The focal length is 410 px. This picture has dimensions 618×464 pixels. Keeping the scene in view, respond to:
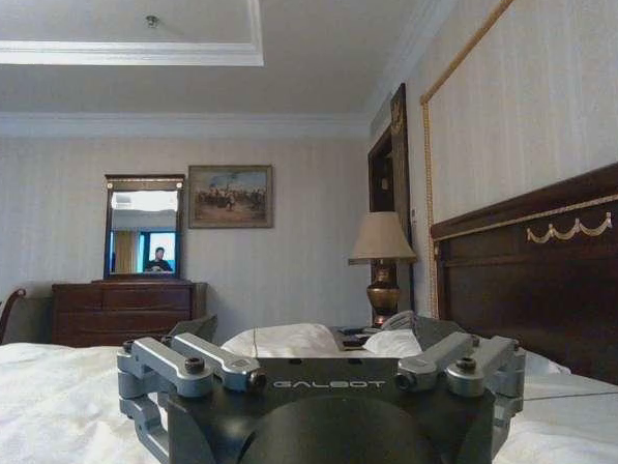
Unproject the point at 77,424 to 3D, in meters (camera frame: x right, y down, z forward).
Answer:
(-0.492, 0.408, 0.839)

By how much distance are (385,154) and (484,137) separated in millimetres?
1992

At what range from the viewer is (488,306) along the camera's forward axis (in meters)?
1.63

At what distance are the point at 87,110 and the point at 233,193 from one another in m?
1.56

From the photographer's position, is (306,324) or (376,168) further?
(376,168)

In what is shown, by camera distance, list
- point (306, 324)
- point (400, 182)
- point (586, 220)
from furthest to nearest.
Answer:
point (400, 182) > point (306, 324) > point (586, 220)

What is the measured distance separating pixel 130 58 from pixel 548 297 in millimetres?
2989

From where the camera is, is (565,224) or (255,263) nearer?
(565,224)

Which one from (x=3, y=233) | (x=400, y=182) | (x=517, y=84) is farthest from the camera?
(x=3, y=233)

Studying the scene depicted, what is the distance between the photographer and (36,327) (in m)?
3.20

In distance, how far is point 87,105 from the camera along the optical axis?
3582 millimetres

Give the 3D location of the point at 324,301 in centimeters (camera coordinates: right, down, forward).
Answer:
(14.2, 65.0, 378.5)

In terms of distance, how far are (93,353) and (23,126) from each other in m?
3.27

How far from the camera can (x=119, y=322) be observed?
3.16 meters

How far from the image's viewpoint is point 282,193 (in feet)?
12.70

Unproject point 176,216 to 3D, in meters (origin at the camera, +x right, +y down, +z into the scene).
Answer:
(-1.236, -0.140, 3.734)

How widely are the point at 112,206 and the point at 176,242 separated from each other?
69.1 cm

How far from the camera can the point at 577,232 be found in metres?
1.13

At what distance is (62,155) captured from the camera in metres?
3.75

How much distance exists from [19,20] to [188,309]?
2304mm

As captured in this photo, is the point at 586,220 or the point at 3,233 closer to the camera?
the point at 586,220

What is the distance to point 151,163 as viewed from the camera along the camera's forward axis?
3.81 m

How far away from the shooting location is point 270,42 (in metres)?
2.73
